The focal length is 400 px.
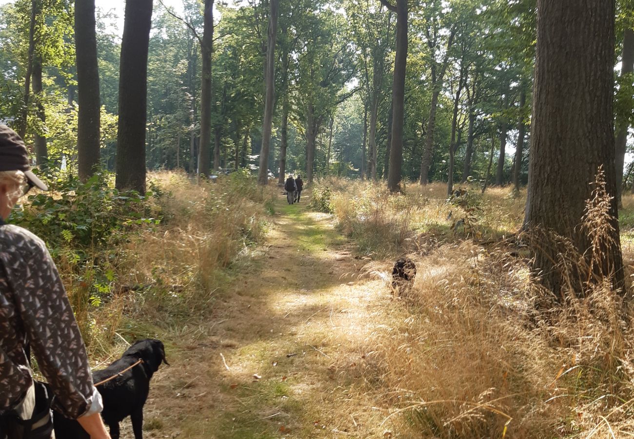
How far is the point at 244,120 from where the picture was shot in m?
36.1

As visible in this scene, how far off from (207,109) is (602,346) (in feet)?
56.8

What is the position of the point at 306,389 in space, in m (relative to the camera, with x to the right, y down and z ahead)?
(-0.11, 1.70, 3.98)

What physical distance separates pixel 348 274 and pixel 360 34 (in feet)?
85.4

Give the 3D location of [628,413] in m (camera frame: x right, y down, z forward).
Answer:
(1.85, 1.16, 2.36)

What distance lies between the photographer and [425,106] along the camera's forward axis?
33.6 m

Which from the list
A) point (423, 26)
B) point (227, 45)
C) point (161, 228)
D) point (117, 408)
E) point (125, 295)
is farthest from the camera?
point (227, 45)

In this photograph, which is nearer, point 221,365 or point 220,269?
point 221,365

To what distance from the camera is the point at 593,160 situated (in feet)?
13.2

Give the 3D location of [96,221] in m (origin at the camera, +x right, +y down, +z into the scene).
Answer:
(-3.06, 0.03, 5.50)

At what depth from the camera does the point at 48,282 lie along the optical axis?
1293 mm

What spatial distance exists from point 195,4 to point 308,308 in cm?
5096

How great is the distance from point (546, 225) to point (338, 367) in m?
2.68

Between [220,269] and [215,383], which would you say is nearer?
[215,383]

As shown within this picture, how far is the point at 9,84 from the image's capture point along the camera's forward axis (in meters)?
14.6

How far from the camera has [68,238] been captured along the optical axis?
187 inches

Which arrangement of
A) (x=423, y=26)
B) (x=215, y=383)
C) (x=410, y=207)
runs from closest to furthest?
(x=215, y=383), (x=410, y=207), (x=423, y=26)

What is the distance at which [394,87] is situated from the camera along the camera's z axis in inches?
668

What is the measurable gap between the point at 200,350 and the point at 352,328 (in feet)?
6.12

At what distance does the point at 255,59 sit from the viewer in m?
27.3

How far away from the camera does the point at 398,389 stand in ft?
10.7

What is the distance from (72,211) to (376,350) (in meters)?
4.38

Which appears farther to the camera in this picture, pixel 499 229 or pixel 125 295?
pixel 499 229
